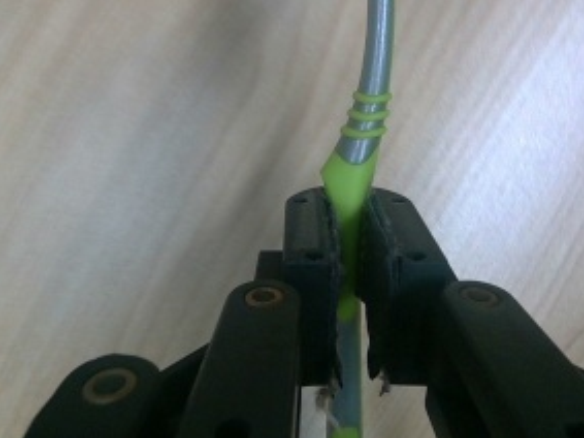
Prompt: depth from camera for the spoon @ (366, 120)
Round it. Reply in plain English.
Response: In this image, the depth of the spoon @ (366, 120) is roughly 10 cm.

Prompt: Distance of the surface at (34, 108) from the lens? Round it. Reply in plain English.
Response: The camera sees the surface at (34, 108) at a depth of 15 cm.

Prompt: is the surface at (382, 356) further away than 6.4 cm from cam
Return a boolean.
Response: true

Prompt: How far does the camera sit from the surface at (65, 230)? Round it. Reply in plain English.
Response: From the viewpoint of this photo, the surface at (65, 230) is 15 cm away.

Prompt: Give me the depth of the surface at (300, 217). Round it. Reply in plain English.
Response: From the lens, the surface at (300, 217) is about 10 cm away.

Prompt: Find which of the surface at (5, 91) and the surface at (467, 335) lies farther from the camera. Reply in plain English.
Response: Depth comparison of the surface at (5, 91) and the surface at (467, 335): the farther is the surface at (5, 91).

